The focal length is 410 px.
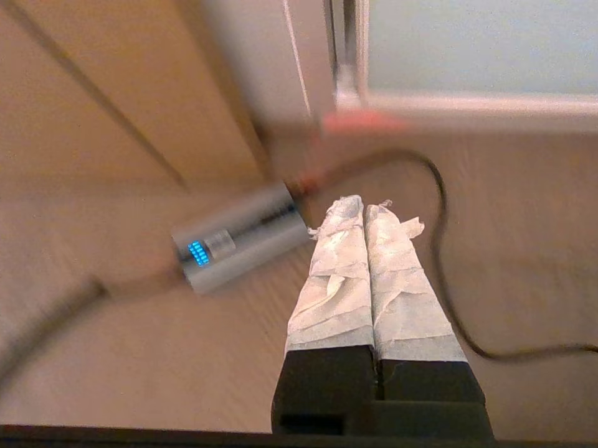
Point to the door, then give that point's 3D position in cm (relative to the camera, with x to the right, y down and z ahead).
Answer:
(532, 43), at (34.2, -26.5, 57.1)

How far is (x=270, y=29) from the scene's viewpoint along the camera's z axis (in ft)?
1.83

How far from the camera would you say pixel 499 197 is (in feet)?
2.28

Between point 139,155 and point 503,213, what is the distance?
0.63 meters

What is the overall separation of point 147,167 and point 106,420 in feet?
1.42

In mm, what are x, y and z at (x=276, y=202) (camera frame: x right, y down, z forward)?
(-37, -37, 701)

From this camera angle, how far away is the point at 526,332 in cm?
61.8

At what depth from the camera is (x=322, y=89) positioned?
685mm

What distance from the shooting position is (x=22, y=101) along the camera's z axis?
0.56 m

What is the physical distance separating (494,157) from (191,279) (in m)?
0.58

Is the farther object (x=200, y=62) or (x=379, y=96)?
(x=379, y=96)

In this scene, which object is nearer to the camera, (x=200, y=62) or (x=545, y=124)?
(x=200, y=62)

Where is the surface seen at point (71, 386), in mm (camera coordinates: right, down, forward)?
(-395, 283, 715)

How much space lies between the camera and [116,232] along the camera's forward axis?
2.612 ft

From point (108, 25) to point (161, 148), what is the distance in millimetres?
246

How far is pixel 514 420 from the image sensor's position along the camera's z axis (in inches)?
22.95

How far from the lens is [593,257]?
63.8 centimetres
